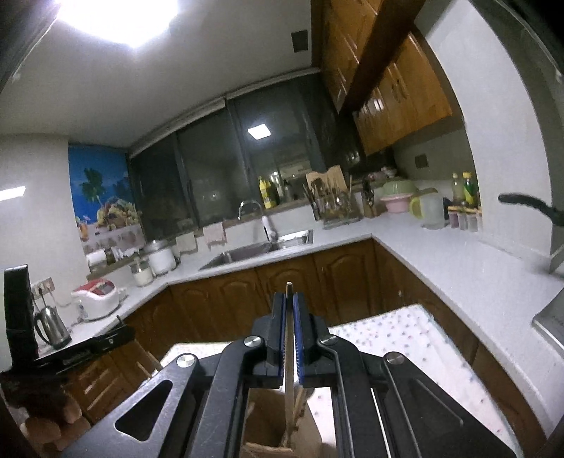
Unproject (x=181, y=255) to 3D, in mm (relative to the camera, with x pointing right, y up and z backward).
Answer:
(-1017, -131, -1935)

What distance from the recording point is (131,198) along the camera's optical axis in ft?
6.32

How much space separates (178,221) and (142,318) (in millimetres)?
1228

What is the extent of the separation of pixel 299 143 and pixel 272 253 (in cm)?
105.4

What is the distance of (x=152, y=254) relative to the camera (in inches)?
62.09

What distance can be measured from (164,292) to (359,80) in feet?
6.14

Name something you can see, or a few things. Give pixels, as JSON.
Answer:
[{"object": "wooden chopstick", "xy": [289, 352]}]

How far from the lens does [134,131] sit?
64.28 inches

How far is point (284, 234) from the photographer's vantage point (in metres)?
1.76

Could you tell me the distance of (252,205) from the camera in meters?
1.77

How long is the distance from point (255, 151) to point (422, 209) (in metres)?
1.50

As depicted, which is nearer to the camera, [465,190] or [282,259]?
[465,190]

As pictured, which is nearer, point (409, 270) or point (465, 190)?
point (409, 270)

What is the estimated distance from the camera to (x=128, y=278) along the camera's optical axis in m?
1.52

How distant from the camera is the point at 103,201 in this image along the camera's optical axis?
1.52 meters

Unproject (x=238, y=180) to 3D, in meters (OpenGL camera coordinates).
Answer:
(-0.439, 0.565, -1.909)

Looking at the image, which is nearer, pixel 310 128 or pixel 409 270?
pixel 409 270

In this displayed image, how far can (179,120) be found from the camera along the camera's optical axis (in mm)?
1792
